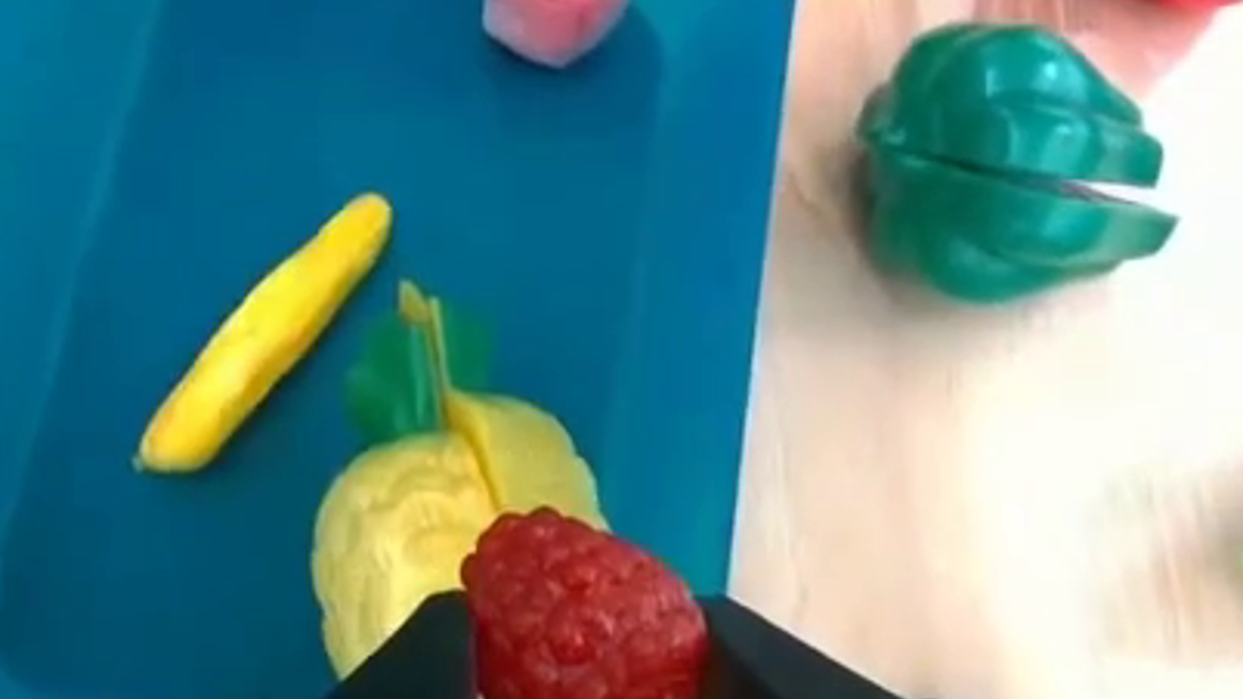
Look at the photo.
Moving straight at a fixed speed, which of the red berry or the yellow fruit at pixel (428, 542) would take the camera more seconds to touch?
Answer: The yellow fruit.
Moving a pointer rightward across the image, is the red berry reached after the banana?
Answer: Yes.
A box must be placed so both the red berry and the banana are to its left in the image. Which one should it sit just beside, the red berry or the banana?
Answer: The red berry.
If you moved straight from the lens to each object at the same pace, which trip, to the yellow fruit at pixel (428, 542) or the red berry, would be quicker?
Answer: The red berry.
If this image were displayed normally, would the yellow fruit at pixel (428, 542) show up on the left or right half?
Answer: Left.
